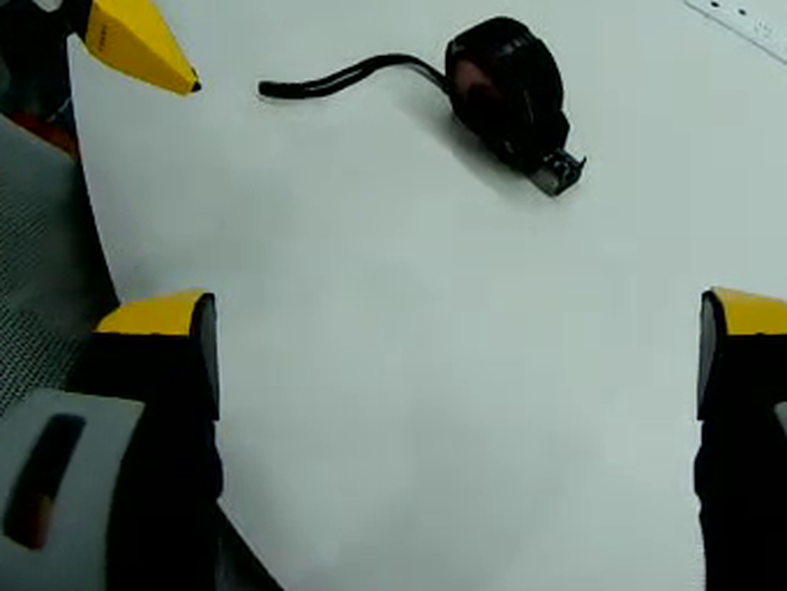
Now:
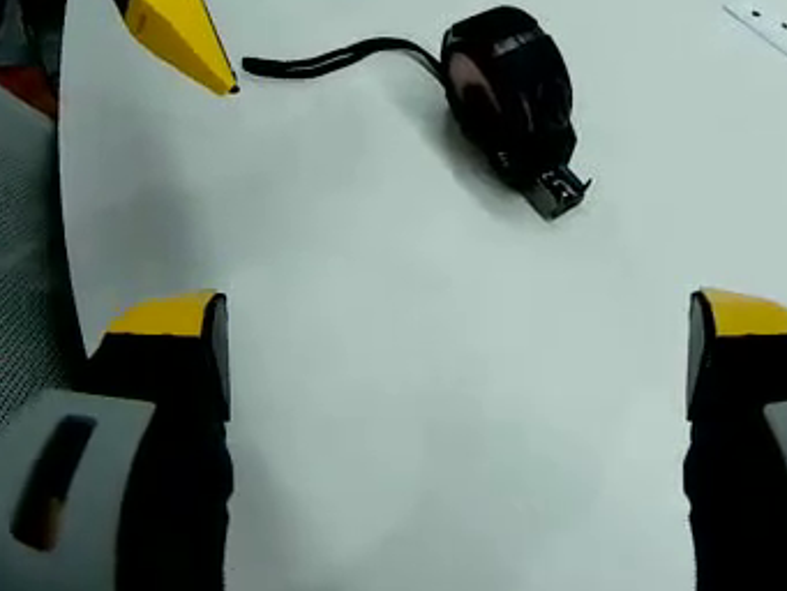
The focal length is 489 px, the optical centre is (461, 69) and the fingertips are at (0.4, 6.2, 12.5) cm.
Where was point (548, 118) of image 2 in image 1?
[544, 109]
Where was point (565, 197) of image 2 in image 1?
[566, 175]
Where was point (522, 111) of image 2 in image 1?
[523, 101]
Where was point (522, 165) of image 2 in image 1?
[526, 150]
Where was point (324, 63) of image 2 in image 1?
[335, 81]
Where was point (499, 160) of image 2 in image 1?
[505, 148]
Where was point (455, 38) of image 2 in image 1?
[459, 47]
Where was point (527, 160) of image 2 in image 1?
[530, 146]
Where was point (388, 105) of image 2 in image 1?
[397, 112]
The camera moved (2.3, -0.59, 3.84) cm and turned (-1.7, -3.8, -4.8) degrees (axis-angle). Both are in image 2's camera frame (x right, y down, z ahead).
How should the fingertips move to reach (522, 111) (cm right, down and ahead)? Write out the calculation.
Match in image 1: (523, 101)
Lens distortion: small
With the camera's turn undone = (523, 101) rotated by (1.7, 3.8, 4.8) degrees = (554, 93)
Shift in x = 554 − 522 = 32 px
Pixels from centre = 554 − 461 = 93 px
Depth = (focal length × move right − pixels from centre × move ahead) ÷ shift = (489 × 2.3 − 93 × 3.84) ÷ 32 = (1124.7 − 357.12) ÷ 32 = 767.58 ÷ 32 = 24.0 cm
Right of the camera = (x − centre x) × depth ÷ focal length = (522 − 461) × 24.0 ÷ 489 = 3.0 cm
Down from the camera = (y − centre y) × depth ÷ focal length = (111 − 69) × 24.0 ÷ 489 = 2.1 cm
From the fingertips = (right, down, depth) − fingertips = (3.0, 2.1, 24.0) − (0.4, 6.2, 12.5) = (2.6, -4.1, 11.5) cm
Between the fingers? no
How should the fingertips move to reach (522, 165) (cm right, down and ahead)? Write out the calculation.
Match in image 1: (526, 150)
Lens distortion: small
With the camera's turn undone = (526, 150) rotated by (1.7, 3.8, 4.8) degrees = (552, 142)
Shift in x = 552 − 522 = 30 px
Pixels from centre = 552 − 461 = 91 px
Depth = (focal length × move right − pixels from centre × move ahead) ÷ shift = (489 × 2.3 − 91 × 3.84) ÷ 30 = (1124.7 − 349.44) ÷ 30 = 775.26 ÷ 30 = 25.8 cm
Right of the camera = (x − centre x) × depth ÷ focal length = (522 − 461) × 25.8 ÷ 489 = 3.2 cm
Down from the camera = (y − centre y) × depth ÷ focal length = (165 − 69) × 25.8 ÷ 489 = 5.1 cm
From the fingertips = (right, down, depth) − fingertips = (3.2, 5.1, 25.8) − (0.4, 6.2, 12.5) = (2.8, -1.1, 13.3) cm
Between the fingers? no
